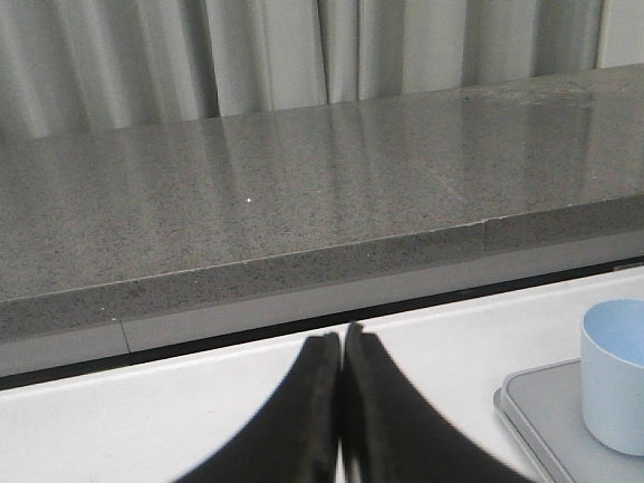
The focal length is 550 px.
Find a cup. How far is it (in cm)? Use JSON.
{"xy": [631, 382], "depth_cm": 32.5}
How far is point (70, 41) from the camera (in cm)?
98.4
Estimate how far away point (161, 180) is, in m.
0.756
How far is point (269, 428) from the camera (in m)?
0.079
